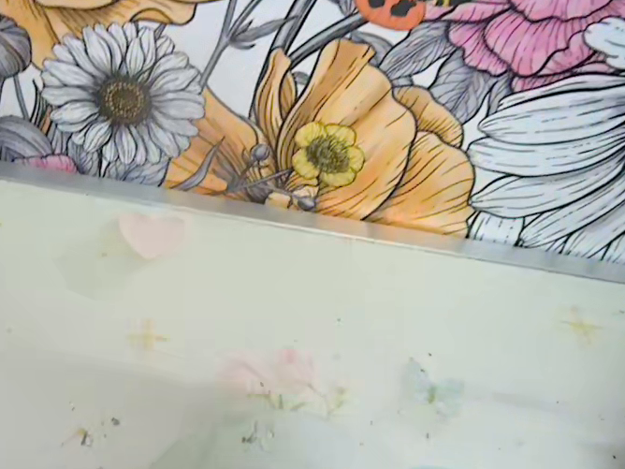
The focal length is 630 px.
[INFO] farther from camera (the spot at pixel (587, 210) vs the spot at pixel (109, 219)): The spot at pixel (587, 210).
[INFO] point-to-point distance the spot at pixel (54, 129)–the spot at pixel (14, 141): 4.0 centimeters.
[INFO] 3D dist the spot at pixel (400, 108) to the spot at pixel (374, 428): 22.7 centimeters.
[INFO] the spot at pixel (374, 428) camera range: 40.5 centimeters.
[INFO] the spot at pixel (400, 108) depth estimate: 49.9 centimeters.
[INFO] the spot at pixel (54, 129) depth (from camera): 50.6 centimeters.
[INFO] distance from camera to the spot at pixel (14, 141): 51.2 centimeters.
